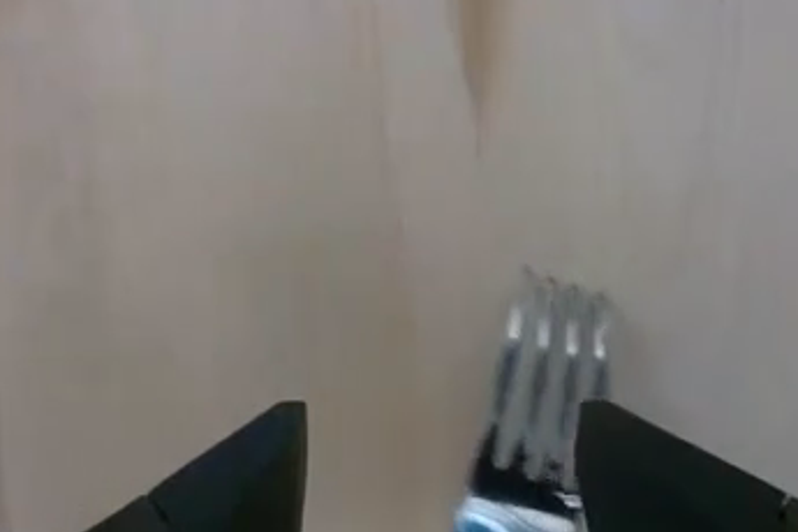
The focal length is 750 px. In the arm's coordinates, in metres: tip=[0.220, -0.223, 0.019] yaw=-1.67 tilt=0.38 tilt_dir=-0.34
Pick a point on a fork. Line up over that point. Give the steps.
Fork: at (514, 523)
Going straight down, the gripper lands at: (426, 414)
Offset right in the picture ~ 0.013 m
Offset up in the picture ~ -0.017 m
Picture right, in the arm's axes = (cos(yaw), sin(yaw)) = (cos(-1.67), sin(-1.67)) = (-0.099, -0.995)
Picture up, in the arm's axes = (-sin(yaw), cos(yaw)) = (0.995, -0.099)
Move = offset right * picture right + offset up * picture up = 0.013 * (-0.099, -0.995) + (-0.017) * (0.995, -0.099) = (-0.018, -0.011) m
New position = tip + move = (0.220, -0.223) + (-0.018, -0.011) = (0.202, -0.234) m
Distance to move = sqrt((-0.018)**2 + (-0.011)**2) = 0.021 m
Lined up to begin with (within 0.02 m)? 0.021 >= 0.02, so no
